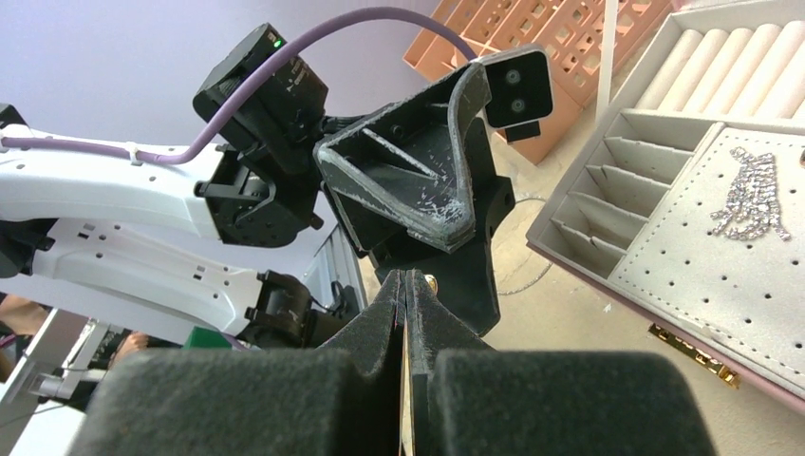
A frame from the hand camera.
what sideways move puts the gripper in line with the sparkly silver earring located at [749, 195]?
Right 150 mm.
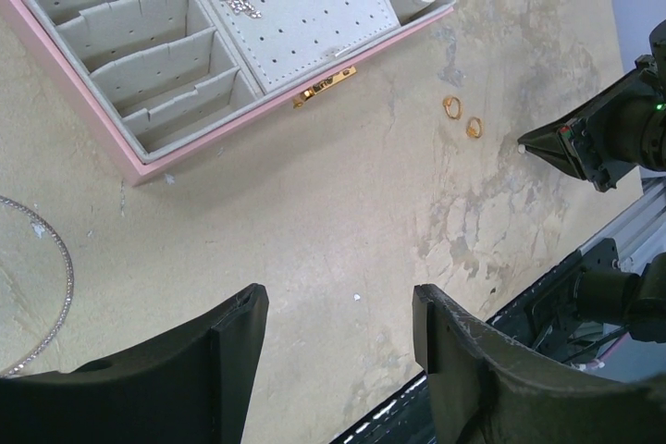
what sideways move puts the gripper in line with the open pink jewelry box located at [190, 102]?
Left 74 mm.
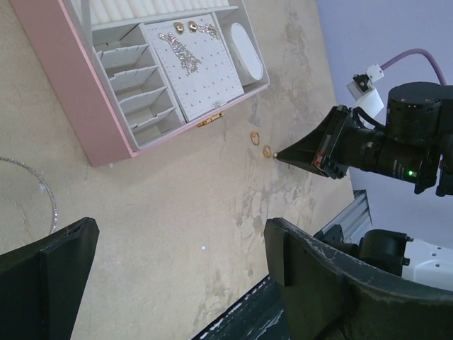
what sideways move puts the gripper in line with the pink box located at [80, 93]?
Left 94 mm.
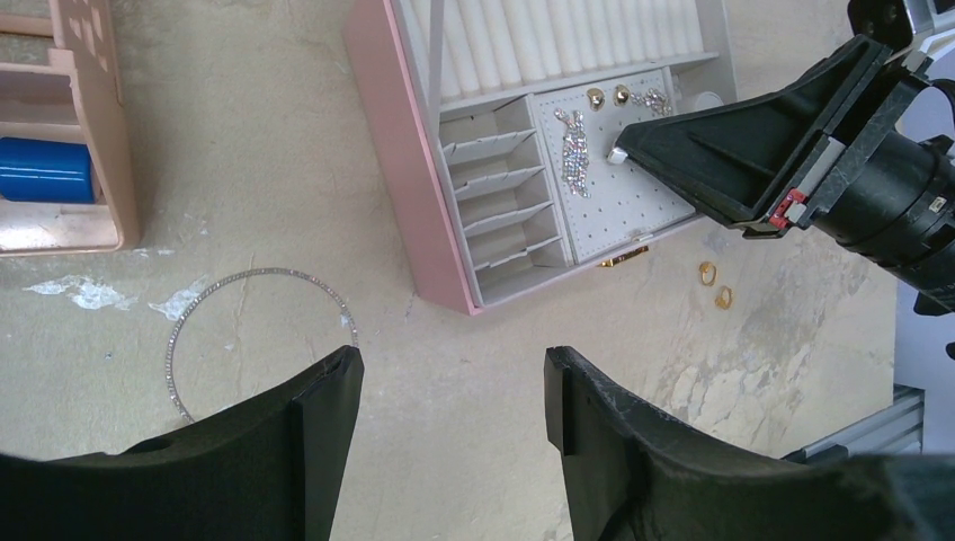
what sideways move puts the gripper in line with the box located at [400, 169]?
Left 39 mm.
